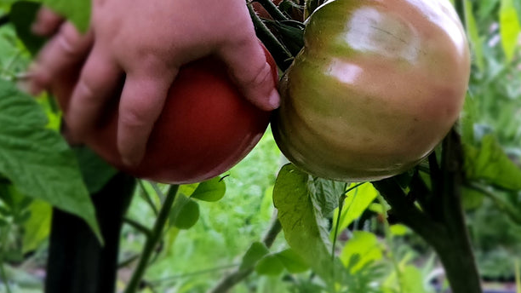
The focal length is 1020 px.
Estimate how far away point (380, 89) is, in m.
0.416
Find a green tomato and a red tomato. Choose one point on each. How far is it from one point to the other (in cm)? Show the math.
Green tomato: at (372, 77), depth ~ 41.7 cm
Red tomato: at (191, 129), depth ~ 43.4 cm
Difference across the image ~ 7.9 cm
Depth difference = 43.4 - 41.7 = 1.7 cm
Distance = sqrt(difference across the image**2 + depth difference**2) = sqrt(7.9**2 + 1.7**2) = 8.1 cm
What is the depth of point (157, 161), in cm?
44.7
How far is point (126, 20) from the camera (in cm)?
39.2
